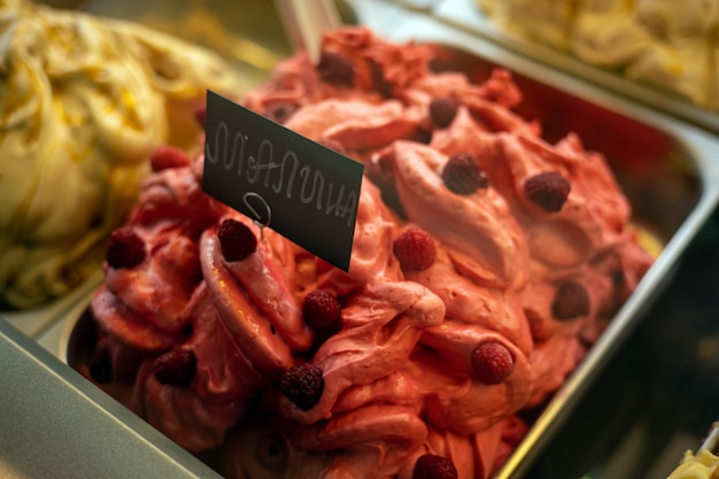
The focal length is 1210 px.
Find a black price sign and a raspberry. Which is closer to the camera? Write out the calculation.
Black price sign: at (280, 178), depth ≈ 47.6 cm
Raspberry: at (548, 191), depth ≈ 54.6 cm
Comparison: 47.6 < 54.6
Closer to the camera: black price sign
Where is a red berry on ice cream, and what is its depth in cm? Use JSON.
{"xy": [463, 174], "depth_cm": 53.0}
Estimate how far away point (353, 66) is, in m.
0.624
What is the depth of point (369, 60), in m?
0.638
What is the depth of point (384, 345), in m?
0.489
